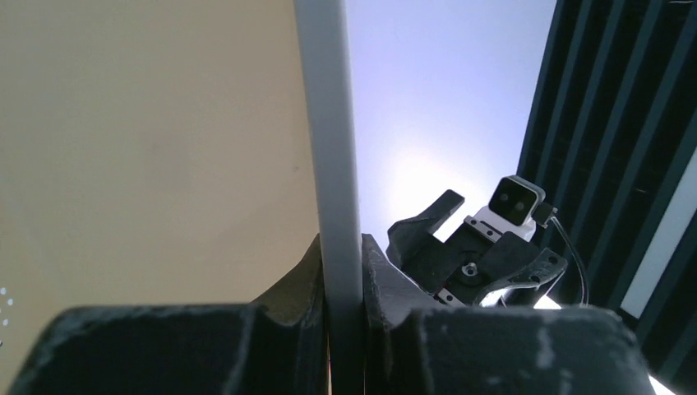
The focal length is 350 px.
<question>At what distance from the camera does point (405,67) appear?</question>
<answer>Approximately 24.1 inches</answer>
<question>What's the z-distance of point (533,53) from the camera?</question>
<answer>Approximately 32.4 inches</answer>
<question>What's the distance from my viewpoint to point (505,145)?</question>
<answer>Approximately 35.9 inches</answer>
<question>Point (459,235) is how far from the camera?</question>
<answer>Approximately 14.4 inches</answer>
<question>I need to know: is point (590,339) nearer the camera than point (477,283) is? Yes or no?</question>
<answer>Yes</answer>
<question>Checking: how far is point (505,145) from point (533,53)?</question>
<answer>Approximately 8.8 inches</answer>
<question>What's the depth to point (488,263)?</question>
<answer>Approximately 13.1 inches</answer>
